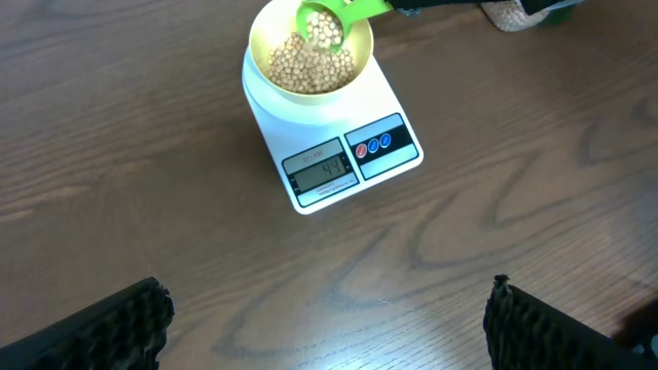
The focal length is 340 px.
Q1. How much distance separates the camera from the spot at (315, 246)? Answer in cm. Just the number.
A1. 35.1

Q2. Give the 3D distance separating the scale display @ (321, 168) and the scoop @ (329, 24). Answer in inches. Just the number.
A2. 5.6

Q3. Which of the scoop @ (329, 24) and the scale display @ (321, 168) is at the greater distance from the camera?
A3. scale display

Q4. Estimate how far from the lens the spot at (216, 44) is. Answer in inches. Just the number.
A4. 16.1

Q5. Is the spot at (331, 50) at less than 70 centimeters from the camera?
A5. Yes

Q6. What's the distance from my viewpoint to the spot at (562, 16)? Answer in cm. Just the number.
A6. 42.3

